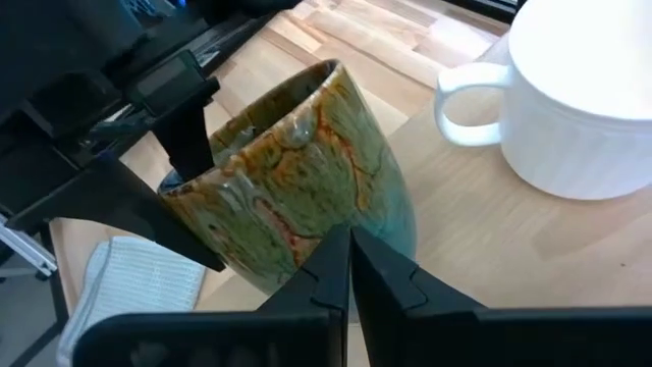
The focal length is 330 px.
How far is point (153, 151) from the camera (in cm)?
59.2
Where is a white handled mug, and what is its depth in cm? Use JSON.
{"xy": [581, 102], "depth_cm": 12.6}
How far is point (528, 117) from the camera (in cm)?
15.4
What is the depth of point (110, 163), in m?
0.11
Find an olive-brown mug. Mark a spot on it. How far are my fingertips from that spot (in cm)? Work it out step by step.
Where the fingertips would meet: at (357, 240), depth ≈ 10.9 cm
Olive-brown mug: at (294, 172), depth ≈ 9.8 cm
Ahead = object depth - fingertip depth = 9.8 - 10.9 = -1.1 cm
Right of the fingertips ≈ -1.9 cm
Down from the fingertips ≈ -2.2 cm
Distance = √(ahead² + right² + down²) = √((-1.1)² + (-1.9)² + (-2.2)²) = 3.1 cm
